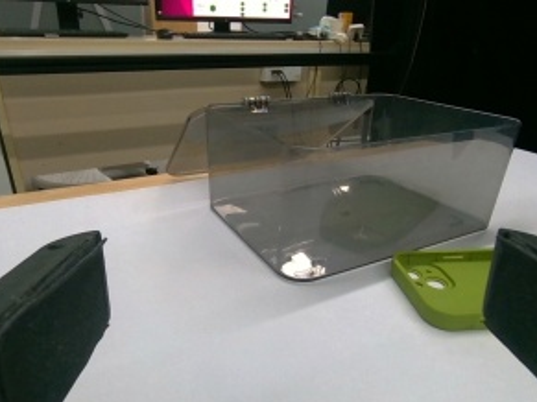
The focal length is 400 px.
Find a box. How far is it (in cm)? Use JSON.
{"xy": [358, 177], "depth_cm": 26.7}
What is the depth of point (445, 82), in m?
1.56
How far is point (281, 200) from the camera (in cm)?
26.2
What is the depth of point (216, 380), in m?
0.20
